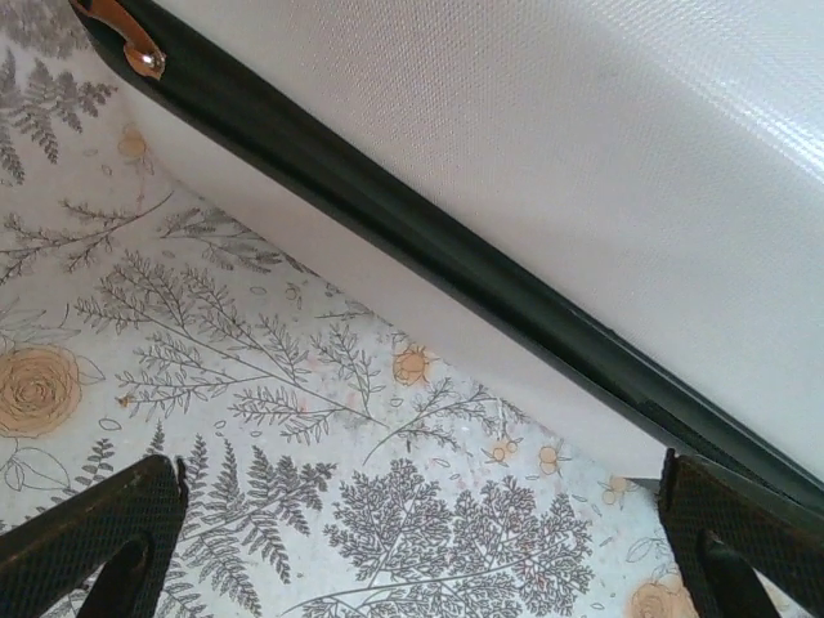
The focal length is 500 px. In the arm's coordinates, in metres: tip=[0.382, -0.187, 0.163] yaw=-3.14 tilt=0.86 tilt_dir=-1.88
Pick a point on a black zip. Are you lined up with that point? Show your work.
Black zip: at (207, 89)
Spot straight below the gripper: (311, 485)
Gap right in the picture ≈ -0.055 m
Gap up in the picture ≈ 0.115 m
Picture right, in the arm's axes = (cos(yaw), sin(yaw)) = (cos(-3.14), sin(-3.14)) = (-1.000, -0.002)
Picture up, in the arm's axes = (-sin(yaw), cos(yaw)) = (0.002, -1.000)
Move = gap right × picture right + gap up × picture up = -0.055 × (-1.000, -0.002) + 0.115 × (0.002, -1.000) = (0.055, -0.115) m
Goal = tip + move = (0.382, -0.187) + (0.055, -0.115) = (0.437, -0.302) m
Distance to move = √(0.055² + (-0.115)²) = 0.127 m
Lined up (within 0.02 m)? 0.127 ≥ 0.02, so no
